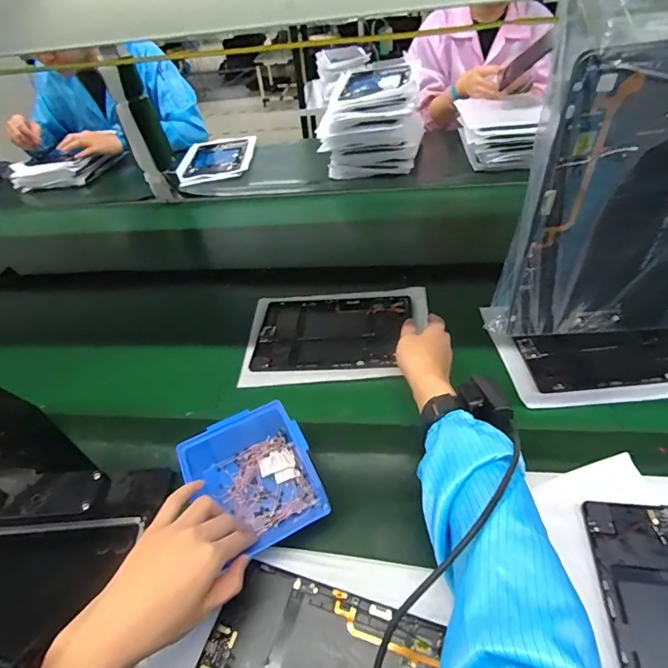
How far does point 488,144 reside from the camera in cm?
98.0

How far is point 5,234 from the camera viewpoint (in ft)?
3.497

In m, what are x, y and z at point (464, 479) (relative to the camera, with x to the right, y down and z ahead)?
(0.103, 0.115, 0.341)

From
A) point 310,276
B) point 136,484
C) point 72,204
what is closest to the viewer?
point 136,484

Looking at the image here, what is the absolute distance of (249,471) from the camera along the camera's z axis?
0.495 m

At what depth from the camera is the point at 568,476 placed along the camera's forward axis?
0.448 m

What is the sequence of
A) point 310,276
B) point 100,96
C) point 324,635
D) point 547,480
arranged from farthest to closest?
point 100,96
point 310,276
point 547,480
point 324,635

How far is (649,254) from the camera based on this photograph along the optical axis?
1.069ft

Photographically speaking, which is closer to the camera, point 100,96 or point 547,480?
point 547,480

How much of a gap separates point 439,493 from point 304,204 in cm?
81.8

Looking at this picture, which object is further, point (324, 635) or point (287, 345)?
point (287, 345)

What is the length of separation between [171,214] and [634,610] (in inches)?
41.49

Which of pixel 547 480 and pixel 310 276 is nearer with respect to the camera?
pixel 547 480

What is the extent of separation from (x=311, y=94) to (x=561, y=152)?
2086 mm

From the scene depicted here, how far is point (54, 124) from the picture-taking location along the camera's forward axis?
4.476ft

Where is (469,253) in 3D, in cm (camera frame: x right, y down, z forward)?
(27.3, -16.2, 87.4)

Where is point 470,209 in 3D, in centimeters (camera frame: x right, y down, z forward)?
(28.8, -26.1, 90.7)

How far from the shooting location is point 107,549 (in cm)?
45.2

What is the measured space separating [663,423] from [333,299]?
0.472 meters

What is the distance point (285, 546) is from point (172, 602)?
0.137 m

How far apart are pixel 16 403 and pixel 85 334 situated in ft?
1.593

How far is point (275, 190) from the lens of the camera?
1076 millimetres

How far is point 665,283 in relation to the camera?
0.350 m
